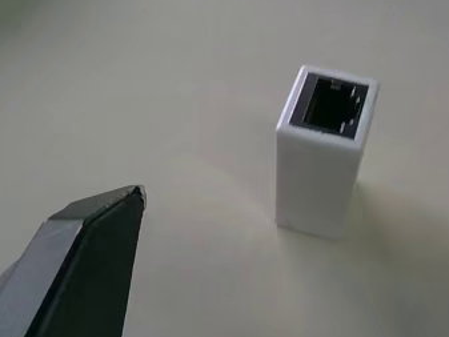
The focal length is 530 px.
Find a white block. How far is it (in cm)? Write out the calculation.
Position in the image: (325, 119)
Opposite edges: (276, 140), (360, 160)
Apparent span = sqrt((360 - 276)^2 + (160 - 140)^2) = 86 px
Physical span ≈ 1.7 cm
Distance = focal length * physical span / apparent span = 530 * 1.7 / 86 = 10.5 cm
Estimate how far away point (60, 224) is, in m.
0.076
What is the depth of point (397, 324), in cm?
11.3
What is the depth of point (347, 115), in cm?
10.7
